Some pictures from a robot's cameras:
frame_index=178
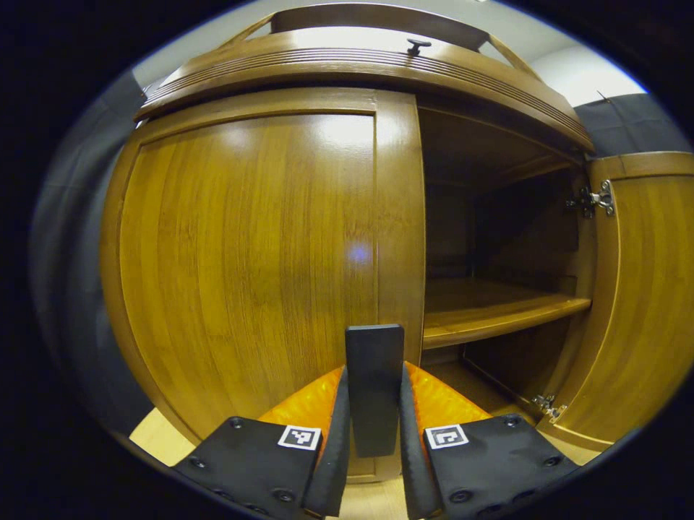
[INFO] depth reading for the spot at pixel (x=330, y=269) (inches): 6
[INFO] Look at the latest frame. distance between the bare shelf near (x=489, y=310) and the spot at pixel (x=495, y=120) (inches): 9
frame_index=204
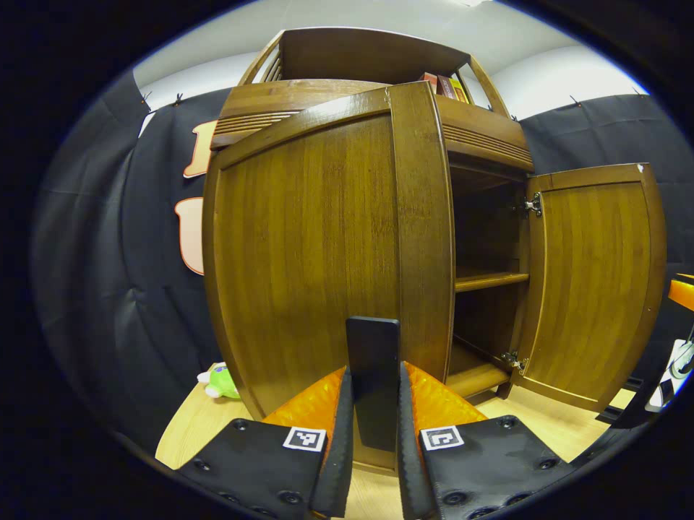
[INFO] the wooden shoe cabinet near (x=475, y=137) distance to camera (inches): 12
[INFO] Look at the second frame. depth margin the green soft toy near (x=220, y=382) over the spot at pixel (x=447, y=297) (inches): 14
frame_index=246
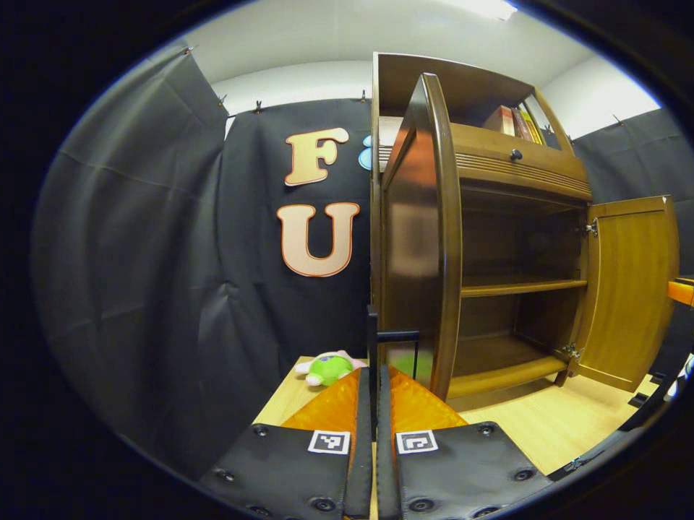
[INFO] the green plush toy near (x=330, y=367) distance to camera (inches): 25
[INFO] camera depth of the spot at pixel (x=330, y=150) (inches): 37
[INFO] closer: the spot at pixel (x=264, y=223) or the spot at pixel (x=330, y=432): spot at pixel (x=330, y=432)
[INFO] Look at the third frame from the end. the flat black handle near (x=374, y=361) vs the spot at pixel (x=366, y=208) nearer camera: flat black handle near (x=374, y=361)
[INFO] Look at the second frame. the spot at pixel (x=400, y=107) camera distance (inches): 6
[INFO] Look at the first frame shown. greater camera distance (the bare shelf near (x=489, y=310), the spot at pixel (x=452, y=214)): spot at pixel (x=452, y=214)
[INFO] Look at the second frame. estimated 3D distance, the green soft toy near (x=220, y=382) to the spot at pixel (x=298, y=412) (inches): 24
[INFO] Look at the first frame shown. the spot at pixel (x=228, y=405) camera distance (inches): 6
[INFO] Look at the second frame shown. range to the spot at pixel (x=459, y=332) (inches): 25
